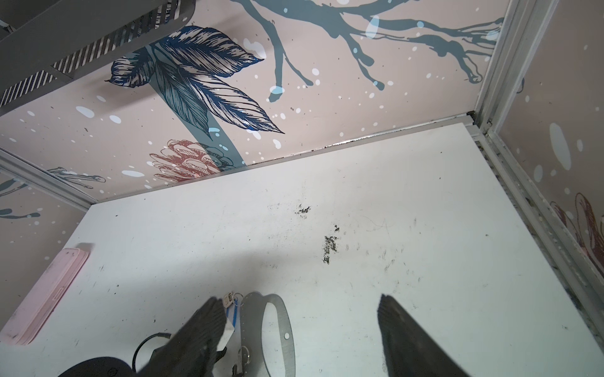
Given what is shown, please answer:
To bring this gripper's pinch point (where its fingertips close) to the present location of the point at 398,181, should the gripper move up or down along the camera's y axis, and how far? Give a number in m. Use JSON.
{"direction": "up", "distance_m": 0.059}

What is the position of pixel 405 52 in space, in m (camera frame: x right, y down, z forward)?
(0.187, -0.222, 0.379)

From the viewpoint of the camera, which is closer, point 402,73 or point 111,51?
point 111,51

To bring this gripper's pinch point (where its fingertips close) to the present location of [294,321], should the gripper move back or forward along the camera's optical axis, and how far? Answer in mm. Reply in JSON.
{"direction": "forward", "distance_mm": 235}

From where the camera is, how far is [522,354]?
0.237 metres

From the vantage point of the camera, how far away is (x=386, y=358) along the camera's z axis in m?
0.088

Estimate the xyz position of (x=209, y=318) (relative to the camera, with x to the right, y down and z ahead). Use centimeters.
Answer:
(-3.5, 4.8, 8.3)

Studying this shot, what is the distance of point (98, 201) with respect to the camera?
2.535 feet

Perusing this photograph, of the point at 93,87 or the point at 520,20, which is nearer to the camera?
the point at 520,20

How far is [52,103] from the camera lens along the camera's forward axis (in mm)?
485

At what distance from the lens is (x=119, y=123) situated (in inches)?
20.66

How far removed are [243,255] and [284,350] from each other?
0.173 meters

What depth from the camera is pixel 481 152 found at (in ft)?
1.249

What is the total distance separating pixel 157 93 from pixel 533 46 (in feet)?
2.239

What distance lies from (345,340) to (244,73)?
465 mm

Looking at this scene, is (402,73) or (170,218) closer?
(402,73)

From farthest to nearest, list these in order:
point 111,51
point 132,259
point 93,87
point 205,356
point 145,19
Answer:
point 132,259, point 93,87, point 111,51, point 145,19, point 205,356

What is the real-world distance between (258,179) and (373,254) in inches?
12.34

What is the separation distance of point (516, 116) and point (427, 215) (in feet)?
0.805

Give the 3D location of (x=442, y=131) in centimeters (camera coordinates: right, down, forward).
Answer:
(28.9, -10.3, 43.1)

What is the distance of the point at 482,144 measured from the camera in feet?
1.341

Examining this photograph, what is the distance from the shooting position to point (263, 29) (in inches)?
14.41

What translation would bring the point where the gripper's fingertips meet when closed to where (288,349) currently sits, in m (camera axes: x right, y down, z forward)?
(-0.017, 0.174, 0.217)

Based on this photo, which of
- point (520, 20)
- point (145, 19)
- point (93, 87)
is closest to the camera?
point (145, 19)

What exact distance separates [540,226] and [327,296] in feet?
1.075

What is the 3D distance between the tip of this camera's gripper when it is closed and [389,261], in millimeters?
282

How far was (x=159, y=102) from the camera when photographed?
0.479m
